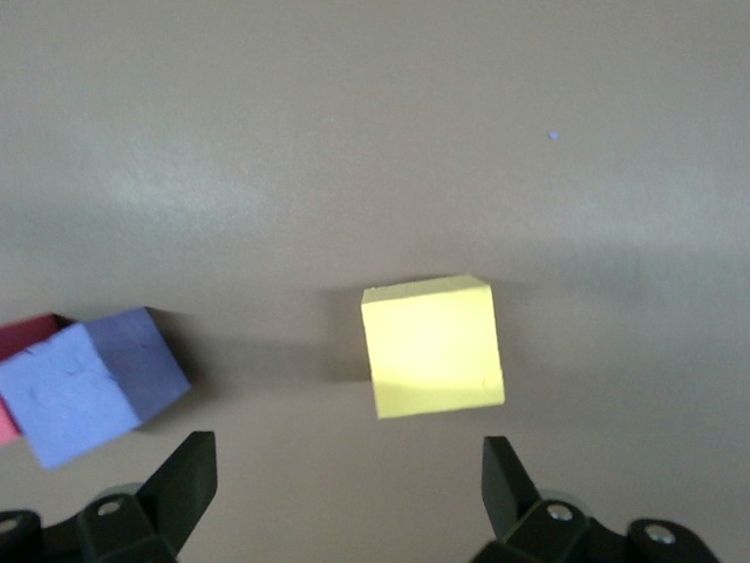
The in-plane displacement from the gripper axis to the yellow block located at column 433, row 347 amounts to 37 mm to the right and 27 mm up.
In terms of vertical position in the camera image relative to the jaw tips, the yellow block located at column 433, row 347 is further up.
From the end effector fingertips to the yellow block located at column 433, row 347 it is 76 mm.
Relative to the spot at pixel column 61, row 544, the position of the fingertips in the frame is higher.
